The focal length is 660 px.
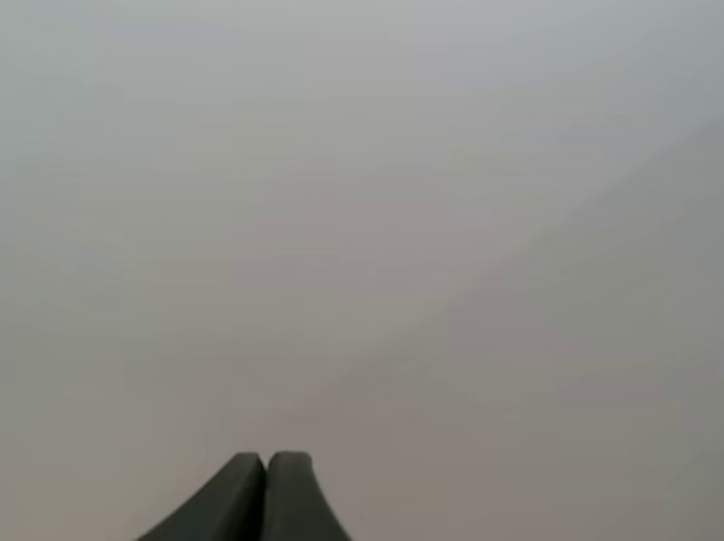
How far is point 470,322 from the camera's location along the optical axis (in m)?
0.53

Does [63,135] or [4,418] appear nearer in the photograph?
[63,135]

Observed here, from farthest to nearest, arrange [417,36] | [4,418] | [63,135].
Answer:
[4,418] → [63,135] → [417,36]

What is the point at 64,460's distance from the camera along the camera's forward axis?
0.59 meters

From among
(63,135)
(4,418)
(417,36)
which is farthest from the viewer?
(4,418)

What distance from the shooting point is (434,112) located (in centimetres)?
50.1

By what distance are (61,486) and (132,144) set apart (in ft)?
1.07

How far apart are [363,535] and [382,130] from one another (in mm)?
347

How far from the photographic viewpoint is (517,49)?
1.604ft

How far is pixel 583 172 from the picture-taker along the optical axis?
49.8 cm

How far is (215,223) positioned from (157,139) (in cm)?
8.1

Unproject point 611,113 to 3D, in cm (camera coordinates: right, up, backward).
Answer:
(18.3, 11.5, -48.9)

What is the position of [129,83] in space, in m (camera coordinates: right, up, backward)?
(-0.185, 0.148, -0.519)

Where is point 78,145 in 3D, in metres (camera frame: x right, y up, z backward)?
(-0.231, 0.102, -0.531)

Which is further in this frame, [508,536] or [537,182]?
[508,536]

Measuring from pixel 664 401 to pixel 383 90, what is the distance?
330 mm

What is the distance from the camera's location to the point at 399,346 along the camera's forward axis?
1.752 feet

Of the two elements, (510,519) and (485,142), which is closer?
(485,142)

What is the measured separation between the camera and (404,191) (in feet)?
1.68

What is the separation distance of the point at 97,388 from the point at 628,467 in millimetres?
459

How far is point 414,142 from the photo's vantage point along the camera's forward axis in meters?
0.51

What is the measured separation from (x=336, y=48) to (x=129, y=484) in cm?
42.1

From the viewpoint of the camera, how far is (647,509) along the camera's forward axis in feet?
1.76
